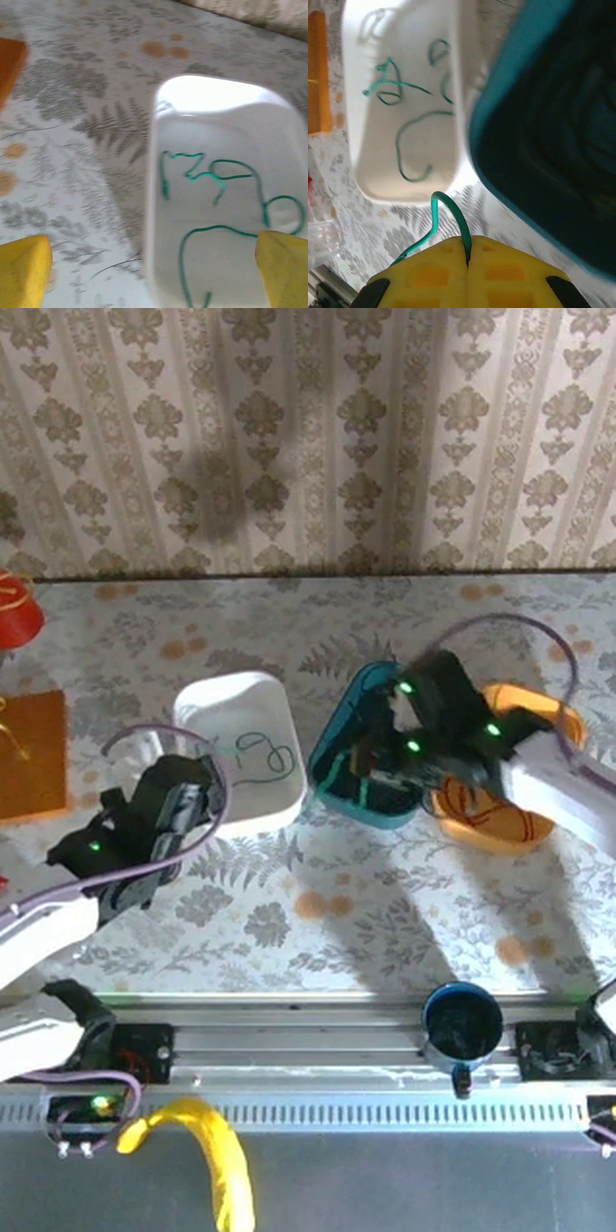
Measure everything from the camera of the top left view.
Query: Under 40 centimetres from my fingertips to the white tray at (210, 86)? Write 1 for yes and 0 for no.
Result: 1
